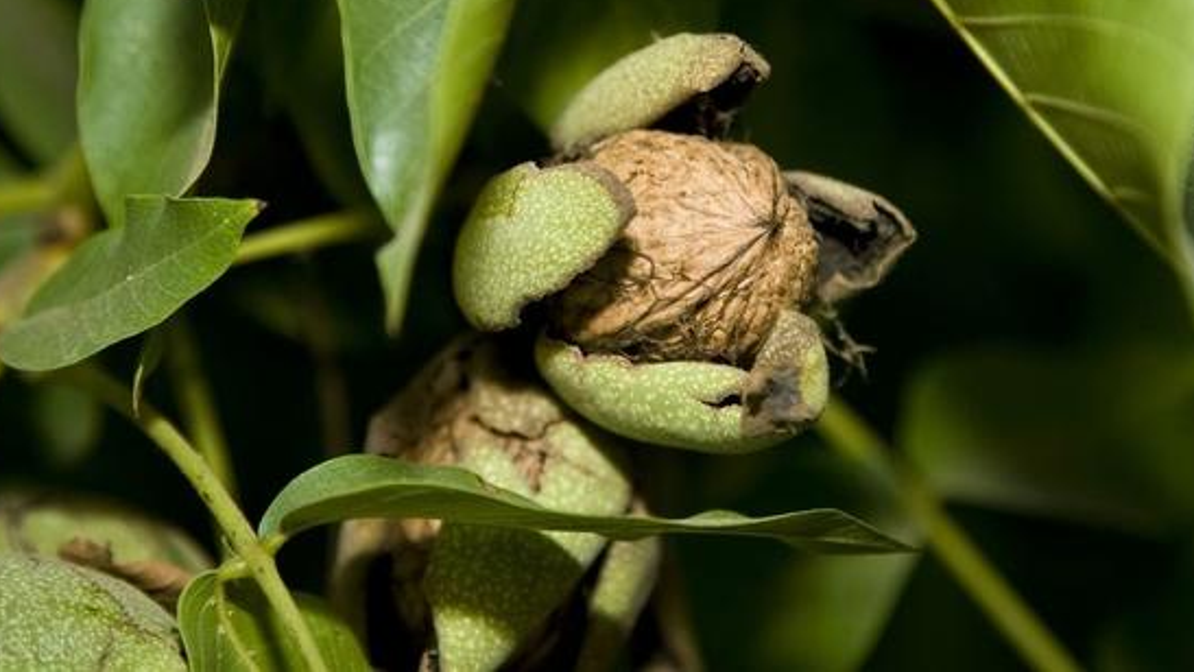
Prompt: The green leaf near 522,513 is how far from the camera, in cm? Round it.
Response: About 41 cm.

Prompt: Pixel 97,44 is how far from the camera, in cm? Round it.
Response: About 48 cm.

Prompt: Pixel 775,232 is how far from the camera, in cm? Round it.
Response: About 43 cm.

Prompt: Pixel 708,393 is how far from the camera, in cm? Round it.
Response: About 42 cm.

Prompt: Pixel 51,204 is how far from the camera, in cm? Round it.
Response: About 53 cm.

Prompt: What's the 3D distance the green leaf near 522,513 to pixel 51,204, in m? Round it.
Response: About 0.16 m.

